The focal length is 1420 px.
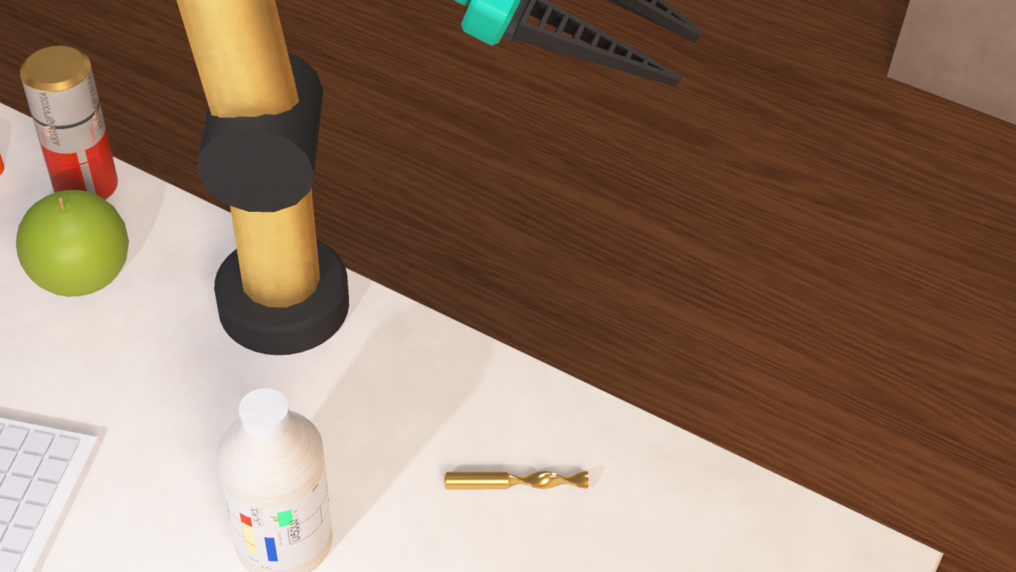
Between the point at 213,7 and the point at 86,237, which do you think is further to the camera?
the point at 86,237

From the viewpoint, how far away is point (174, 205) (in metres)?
1.19

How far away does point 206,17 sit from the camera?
2.846ft

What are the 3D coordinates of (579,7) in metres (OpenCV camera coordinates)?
(0.137, -0.532, 2.716)

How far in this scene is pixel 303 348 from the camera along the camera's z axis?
3.547ft

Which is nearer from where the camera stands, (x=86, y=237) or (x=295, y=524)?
(x=295, y=524)

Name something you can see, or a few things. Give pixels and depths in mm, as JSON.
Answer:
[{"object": "bottle", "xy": [275, 486], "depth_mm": 879}, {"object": "can", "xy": [69, 120], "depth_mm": 1106}]

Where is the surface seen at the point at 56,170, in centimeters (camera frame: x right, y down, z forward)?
(-36.5, -9.3, 114.9)

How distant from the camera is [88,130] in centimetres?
112.4

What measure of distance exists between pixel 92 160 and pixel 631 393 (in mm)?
1125

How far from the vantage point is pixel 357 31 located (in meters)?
2.65

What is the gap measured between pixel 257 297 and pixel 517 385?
0.21 meters

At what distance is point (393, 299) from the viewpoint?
3.699ft

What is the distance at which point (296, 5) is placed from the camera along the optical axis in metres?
2.69

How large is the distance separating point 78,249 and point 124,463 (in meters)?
0.17

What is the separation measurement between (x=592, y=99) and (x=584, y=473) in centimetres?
160.1

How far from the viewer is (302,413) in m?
1.05

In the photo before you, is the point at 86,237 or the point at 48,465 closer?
the point at 48,465
